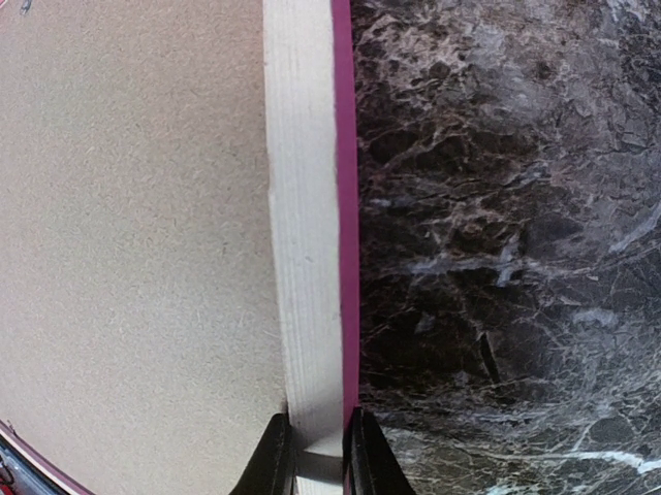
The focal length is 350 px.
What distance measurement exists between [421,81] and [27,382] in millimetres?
243

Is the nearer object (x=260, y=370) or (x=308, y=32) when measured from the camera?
(x=308, y=32)

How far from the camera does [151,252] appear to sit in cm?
9.9

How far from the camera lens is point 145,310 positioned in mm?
106

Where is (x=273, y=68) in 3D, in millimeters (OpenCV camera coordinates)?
(-9, -35, 63)

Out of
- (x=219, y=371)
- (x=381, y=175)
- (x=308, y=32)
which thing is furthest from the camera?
(x=219, y=371)

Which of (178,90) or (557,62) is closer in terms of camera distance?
(557,62)

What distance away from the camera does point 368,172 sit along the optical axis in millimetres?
82

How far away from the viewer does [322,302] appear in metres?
0.07

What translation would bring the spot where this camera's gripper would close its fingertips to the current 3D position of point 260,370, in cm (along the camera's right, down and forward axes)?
(-1.8, -1.5, 0.7)

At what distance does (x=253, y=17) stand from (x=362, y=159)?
46 millimetres

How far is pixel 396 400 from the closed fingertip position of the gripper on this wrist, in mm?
23

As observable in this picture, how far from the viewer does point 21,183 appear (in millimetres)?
109

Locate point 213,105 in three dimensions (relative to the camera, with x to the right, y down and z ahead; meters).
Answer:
(-0.028, -0.037, 0.083)

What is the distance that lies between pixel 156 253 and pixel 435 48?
94 mm

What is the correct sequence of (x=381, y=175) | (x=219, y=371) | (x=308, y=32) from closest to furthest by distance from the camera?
(x=308, y=32) < (x=381, y=175) < (x=219, y=371)

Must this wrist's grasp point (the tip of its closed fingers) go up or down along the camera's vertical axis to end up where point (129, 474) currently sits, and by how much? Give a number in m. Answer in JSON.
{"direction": "down", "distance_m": 0.072}

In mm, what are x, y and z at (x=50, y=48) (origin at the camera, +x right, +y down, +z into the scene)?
(-102, -75, 91)

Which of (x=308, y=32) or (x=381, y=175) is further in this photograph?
(x=381, y=175)

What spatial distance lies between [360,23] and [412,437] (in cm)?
11.7

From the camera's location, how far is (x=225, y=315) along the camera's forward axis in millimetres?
98

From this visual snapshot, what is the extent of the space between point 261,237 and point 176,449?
0.343 feet

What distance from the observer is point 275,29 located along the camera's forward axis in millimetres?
61

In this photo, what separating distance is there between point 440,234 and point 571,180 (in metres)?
0.04

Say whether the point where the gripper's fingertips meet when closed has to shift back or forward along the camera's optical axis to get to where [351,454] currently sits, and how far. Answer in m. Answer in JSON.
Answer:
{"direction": "back", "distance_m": 0.022}

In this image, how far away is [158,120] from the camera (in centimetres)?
8.7

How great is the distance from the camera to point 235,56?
79 mm
